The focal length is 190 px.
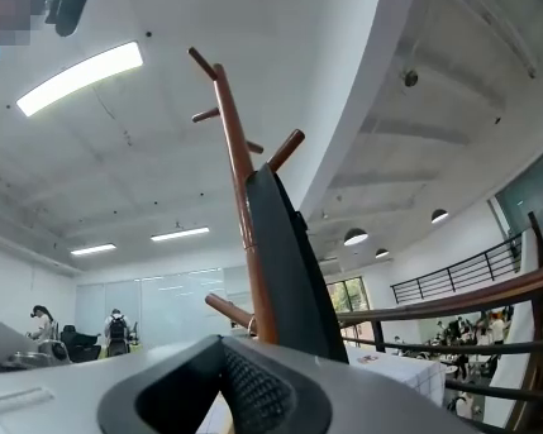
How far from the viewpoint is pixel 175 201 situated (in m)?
3.597

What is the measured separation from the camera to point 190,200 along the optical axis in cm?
370.2

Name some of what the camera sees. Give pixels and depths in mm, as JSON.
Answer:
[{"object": "coat rack", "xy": [238, 190], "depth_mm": 237}]

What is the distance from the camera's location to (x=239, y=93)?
7.193 feet

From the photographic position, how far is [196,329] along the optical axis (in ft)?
11.228

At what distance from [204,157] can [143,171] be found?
1.080m

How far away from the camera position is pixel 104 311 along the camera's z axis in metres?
3.113

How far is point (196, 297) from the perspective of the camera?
149.49 inches

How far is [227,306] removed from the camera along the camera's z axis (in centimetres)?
20.6

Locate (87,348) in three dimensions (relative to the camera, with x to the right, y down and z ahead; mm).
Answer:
(-1689, 1242, 999)

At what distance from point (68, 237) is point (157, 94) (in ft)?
15.376

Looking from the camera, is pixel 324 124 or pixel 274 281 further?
pixel 324 124

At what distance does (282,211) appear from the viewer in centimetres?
19.3

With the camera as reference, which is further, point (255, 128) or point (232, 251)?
point (232, 251)

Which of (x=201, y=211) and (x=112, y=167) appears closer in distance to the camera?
(x=112, y=167)

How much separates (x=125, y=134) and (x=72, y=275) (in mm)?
4684

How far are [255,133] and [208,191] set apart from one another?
1506 mm

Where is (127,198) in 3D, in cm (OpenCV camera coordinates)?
(-277.1, -46.2, 306.1)
